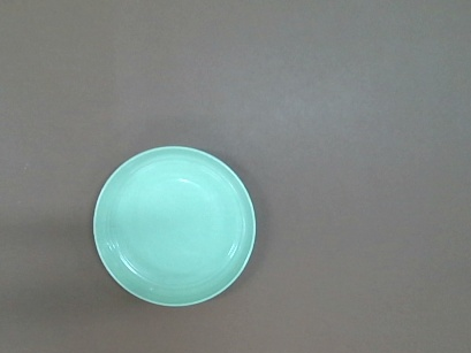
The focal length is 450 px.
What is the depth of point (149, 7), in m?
0.520
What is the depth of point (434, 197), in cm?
55.4
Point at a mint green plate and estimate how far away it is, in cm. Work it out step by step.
Position in the image: (174, 216)
Opposite edges: (93, 225), (255, 225)
Size in pixels = 255 − 93 = 162 px
True size ≈ 19.8 cm
Depth = focal length × true size ÷ size in pixels = 450 × 19.8 ÷ 162 = 55.0 cm
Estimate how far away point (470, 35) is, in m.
0.518
